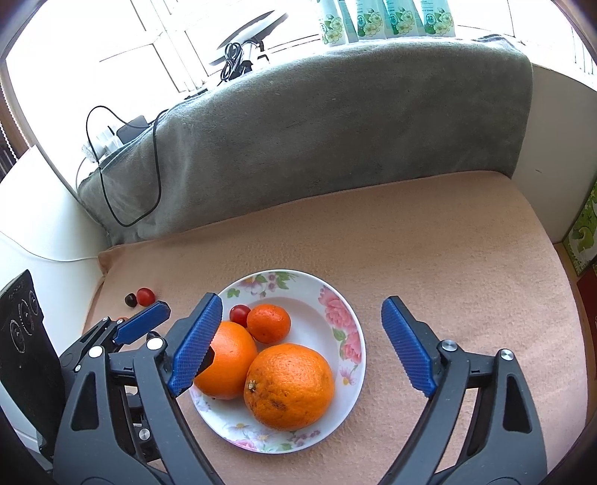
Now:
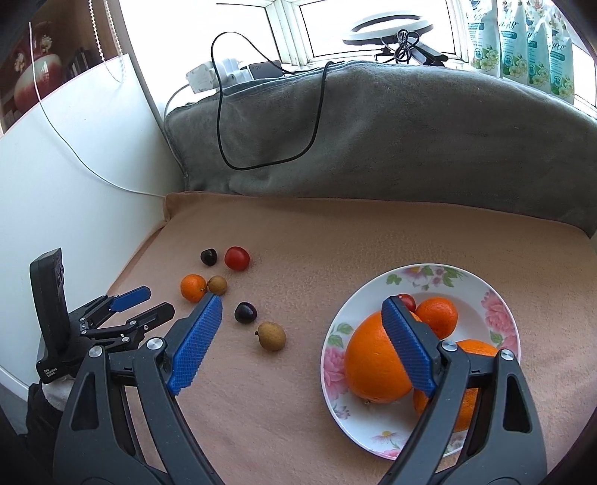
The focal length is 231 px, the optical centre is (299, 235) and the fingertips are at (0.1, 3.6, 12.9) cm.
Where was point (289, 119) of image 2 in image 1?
[145, 175]
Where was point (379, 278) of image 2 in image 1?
[222, 294]
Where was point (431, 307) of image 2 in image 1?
[252, 316]
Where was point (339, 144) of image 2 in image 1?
[182, 184]
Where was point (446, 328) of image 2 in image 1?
[272, 332]
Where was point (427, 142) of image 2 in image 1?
[242, 157]
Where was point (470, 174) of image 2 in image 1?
[305, 165]
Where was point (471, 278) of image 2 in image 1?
[302, 278]
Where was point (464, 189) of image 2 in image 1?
[308, 181]
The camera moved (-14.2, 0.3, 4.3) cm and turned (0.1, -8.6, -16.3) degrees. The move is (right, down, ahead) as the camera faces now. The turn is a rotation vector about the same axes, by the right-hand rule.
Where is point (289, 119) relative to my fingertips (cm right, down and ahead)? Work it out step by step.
Match in image 1: (145, 175)
Lens distortion: too large to triangulate
Depth by eye ≈ 27.0 cm
Right of the camera ≈ -1.3 cm
Down from the camera ≈ -14.9 cm
Offset = (right, down, depth) − fingertips = (-1.3, -14.9, 27.0) − (0.1, 3.6, 12.9) = (-1.4, -18.5, 14.1) cm
Would the fingertips close on that exact spot? no
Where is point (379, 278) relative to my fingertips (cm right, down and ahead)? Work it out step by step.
Match in image 1: (222, 294)
Lens distortion: too large to triangulate
Depth by eye ≈ 20.7 cm
Right of the camera ≈ 7.6 cm
Down from the camera ≈ 4.1 cm
Offset = (right, down, depth) − fingertips = (7.6, 4.1, 20.7) − (0.1, 3.6, 12.9) = (7.5, 0.5, 7.8) cm
Would the fingertips close on that exact spot? no
